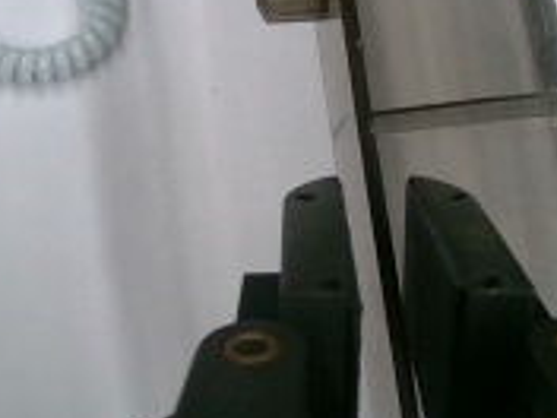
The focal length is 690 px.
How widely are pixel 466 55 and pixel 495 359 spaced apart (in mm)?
140

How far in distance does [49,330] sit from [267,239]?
61 mm

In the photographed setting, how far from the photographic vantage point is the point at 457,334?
0.077m

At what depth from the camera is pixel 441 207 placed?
0.312ft

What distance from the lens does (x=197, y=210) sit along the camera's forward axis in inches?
7.37

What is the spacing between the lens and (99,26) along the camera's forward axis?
7.19 inches

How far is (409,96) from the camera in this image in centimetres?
19.6

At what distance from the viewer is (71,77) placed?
0.609 feet

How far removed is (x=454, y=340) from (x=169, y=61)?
0.134 metres

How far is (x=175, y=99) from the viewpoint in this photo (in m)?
0.189

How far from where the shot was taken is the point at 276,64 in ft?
0.633

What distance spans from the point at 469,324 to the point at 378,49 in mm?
134

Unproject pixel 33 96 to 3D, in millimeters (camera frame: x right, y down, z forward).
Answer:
(-65, -30, 184)

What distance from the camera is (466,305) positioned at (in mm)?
76

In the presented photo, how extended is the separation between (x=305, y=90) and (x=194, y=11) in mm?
38

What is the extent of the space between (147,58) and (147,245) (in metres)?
0.051

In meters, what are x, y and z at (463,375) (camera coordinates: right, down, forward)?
(0.021, 0.019, 0.078)

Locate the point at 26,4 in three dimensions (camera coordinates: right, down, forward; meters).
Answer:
(-0.067, -0.055, 0.185)
